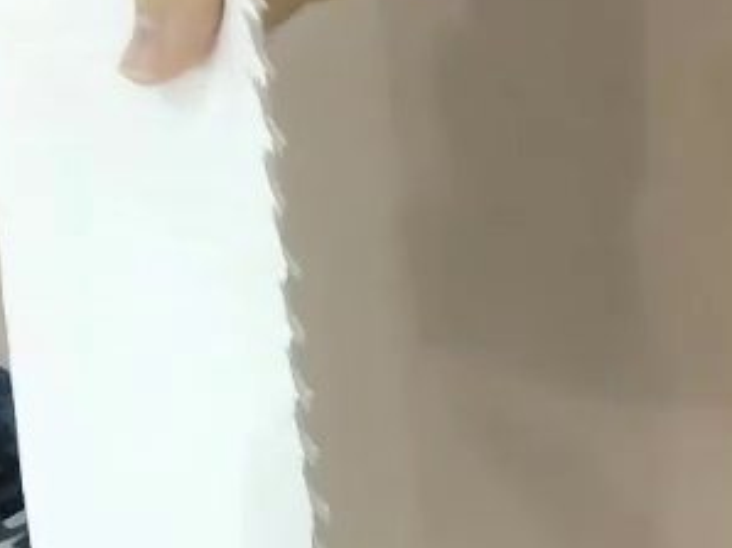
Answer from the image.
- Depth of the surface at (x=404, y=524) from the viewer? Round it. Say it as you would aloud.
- Forty-three centimetres
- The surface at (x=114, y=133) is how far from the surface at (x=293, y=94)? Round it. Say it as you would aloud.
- Seventeen centimetres
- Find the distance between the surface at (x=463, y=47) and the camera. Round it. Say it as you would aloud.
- Twenty-nine centimetres
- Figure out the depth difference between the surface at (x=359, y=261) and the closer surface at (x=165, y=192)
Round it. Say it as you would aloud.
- Nineteen centimetres
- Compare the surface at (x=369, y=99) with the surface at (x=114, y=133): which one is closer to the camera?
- The surface at (x=114, y=133)
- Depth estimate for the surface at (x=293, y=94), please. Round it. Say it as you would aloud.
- Thirty-six centimetres
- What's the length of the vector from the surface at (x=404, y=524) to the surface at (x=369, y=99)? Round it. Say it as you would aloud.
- Twenty-one centimetres
